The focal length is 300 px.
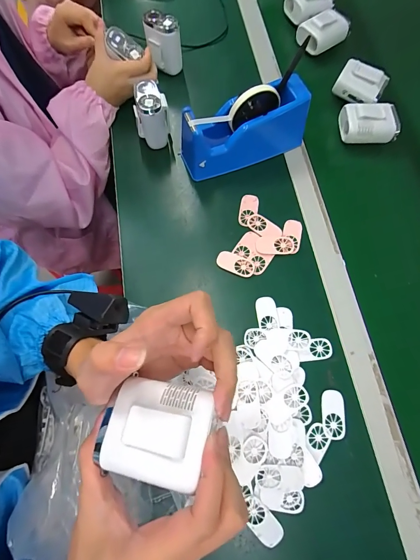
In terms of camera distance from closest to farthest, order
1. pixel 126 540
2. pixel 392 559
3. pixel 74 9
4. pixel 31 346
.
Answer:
pixel 126 540, pixel 31 346, pixel 392 559, pixel 74 9

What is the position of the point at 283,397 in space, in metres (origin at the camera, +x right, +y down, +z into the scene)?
(0.093, 0.149, 0.381)

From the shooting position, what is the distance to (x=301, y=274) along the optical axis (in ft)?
1.513

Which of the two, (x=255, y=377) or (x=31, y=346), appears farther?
(x=255, y=377)

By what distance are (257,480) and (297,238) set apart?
33.7cm

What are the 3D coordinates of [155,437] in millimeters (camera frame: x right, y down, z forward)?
(-37, 106, 204)

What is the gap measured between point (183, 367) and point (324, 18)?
2.329ft

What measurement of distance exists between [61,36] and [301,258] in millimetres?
568

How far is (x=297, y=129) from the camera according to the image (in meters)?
0.500

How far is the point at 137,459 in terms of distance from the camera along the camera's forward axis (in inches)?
8.19

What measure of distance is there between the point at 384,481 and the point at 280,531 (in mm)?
142

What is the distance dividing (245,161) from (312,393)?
37.4 centimetres

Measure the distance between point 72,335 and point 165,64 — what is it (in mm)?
564

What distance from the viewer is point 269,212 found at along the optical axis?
0.488 metres

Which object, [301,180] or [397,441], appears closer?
[397,441]

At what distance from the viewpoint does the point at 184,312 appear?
8.59 inches

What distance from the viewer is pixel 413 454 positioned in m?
0.425

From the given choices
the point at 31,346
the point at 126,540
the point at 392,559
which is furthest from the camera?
the point at 392,559

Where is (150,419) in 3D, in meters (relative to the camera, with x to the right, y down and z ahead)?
(-0.041, 0.097, 0.209)

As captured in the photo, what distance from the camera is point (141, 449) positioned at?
20.5cm

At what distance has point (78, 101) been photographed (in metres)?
0.511

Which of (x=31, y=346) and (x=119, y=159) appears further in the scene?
(x=119, y=159)

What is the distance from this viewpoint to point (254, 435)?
0.367 m
